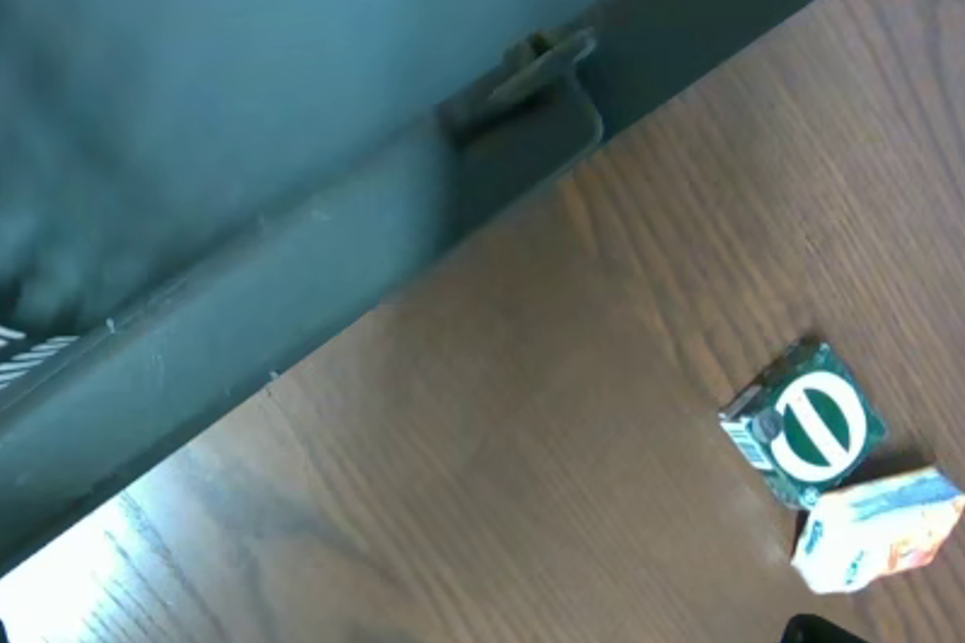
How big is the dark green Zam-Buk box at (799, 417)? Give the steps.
Real span: about 6.7 cm
Edges: (761, 372), (847, 474)
Span in the image = sqrt((847 - 761)^2 + (474 - 372)^2) = 133 px
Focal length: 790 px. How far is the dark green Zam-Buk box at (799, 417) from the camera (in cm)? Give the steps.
Distance = focal length * real span / span in the image = 790 * 6.7 / 133 = 39.8 cm
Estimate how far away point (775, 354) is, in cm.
41.9
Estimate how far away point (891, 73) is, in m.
0.424
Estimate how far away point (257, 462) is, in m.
0.371
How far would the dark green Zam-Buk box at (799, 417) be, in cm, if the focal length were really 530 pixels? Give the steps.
Distance = focal length * real span / span in the image = 530 * 6.7 / 133 = 26.7 cm
